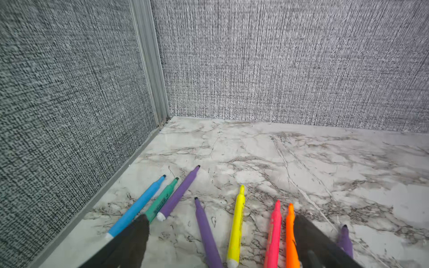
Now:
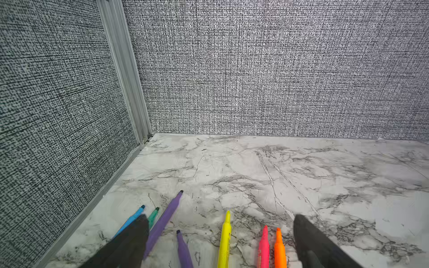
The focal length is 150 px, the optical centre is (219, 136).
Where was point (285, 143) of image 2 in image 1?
[301, 130]
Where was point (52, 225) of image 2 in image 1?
[87, 186]
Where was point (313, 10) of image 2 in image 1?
out of view
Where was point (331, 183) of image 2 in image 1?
[347, 169]
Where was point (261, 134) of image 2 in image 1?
[277, 121]
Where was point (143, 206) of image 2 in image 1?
[164, 176]
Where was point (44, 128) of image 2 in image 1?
[82, 101]
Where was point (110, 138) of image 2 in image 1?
[134, 117]
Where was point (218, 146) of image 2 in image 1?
[233, 130]
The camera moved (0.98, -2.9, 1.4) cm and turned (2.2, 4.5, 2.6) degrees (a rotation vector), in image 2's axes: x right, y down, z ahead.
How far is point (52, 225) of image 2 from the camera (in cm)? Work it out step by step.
Match in image 1: (87, 186)
Lens distortion: small, but non-square pixels can throw off triangulation
Depth by eye: about 27.2 cm
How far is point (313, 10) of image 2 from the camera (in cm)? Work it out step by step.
Match in image 1: out of view, so can't triangulate
Depth by eye: about 39.1 cm
